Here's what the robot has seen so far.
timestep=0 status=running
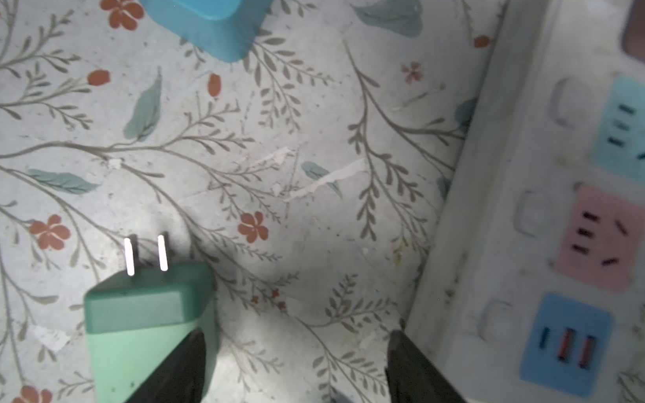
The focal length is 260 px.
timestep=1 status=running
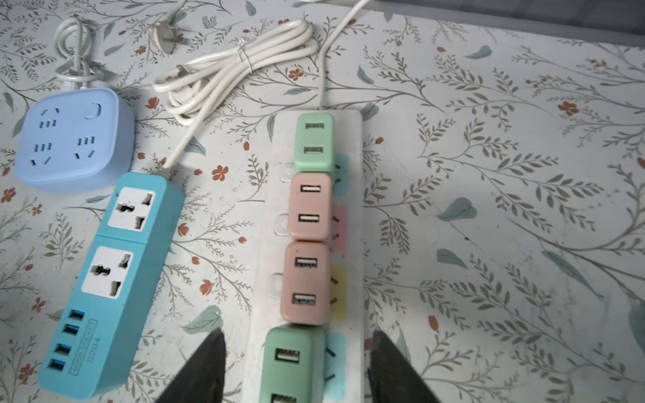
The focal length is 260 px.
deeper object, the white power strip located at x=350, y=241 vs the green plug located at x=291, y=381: The white power strip.
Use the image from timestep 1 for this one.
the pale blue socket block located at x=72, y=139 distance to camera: 232 mm.
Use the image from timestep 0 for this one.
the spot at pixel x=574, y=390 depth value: 119 mm.
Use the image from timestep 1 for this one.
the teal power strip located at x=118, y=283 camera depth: 194 mm.
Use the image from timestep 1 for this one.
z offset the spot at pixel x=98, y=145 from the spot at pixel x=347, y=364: 59 mm.
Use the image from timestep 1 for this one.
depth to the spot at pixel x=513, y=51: 286 mm.
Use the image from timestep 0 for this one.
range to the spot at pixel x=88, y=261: 109 mm.
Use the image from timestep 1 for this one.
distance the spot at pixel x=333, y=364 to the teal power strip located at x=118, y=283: 172 mm.
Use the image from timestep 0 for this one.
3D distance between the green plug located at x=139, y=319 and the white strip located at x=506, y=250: 139 mm.
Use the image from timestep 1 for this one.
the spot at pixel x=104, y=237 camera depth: 203 mm.
